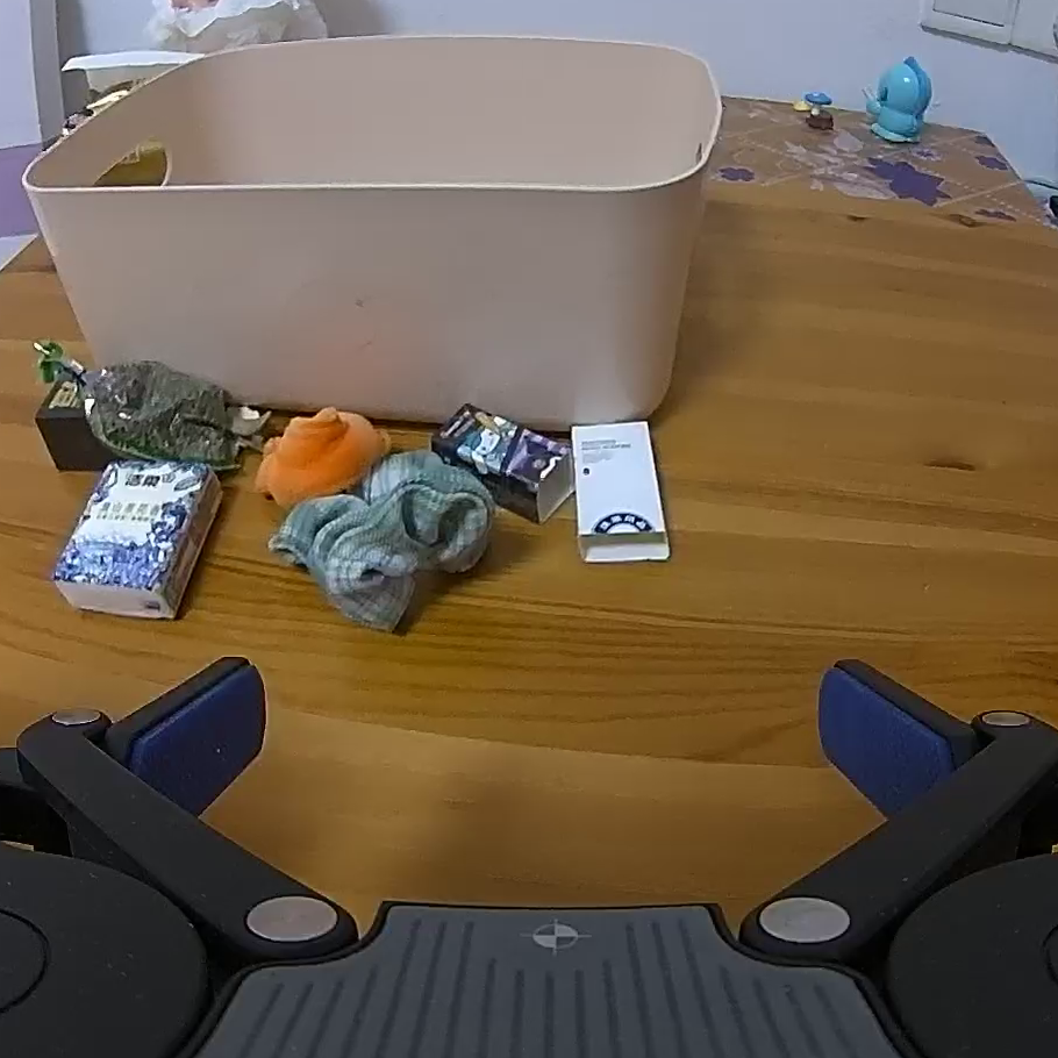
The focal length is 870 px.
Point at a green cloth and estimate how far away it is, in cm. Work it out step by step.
Position in the image: (420, 513)
Edge pixels: (320, 586), (466, 471)
Apparent size = sqrt((466 - 320)**2 + (586 - 471)**2) = 186 px
Physical size ~ 5.8 cm
Distance = focal length * physical size / apparent size = 870 * 5.8 / 186 = 27.1 cm
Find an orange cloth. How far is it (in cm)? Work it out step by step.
Position in the image: (323, 450)
Edge pixels: (273, 499), (361, 415)
Apparent size = sqrt((361 - 273)**2 + (499 - 415)**2) = 122 px
Physical size ~ 4.5 cm
Distance = focal length * physical size / apparent size = 870 * 4.5 / 122 = 32.1 cm
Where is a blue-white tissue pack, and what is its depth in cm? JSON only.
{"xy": [129, 555], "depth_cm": 28.4}
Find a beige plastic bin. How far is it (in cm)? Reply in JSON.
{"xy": [414, 229], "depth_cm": 28.7}
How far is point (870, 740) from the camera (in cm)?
11.3
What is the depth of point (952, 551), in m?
0.314
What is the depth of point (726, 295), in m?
0.449
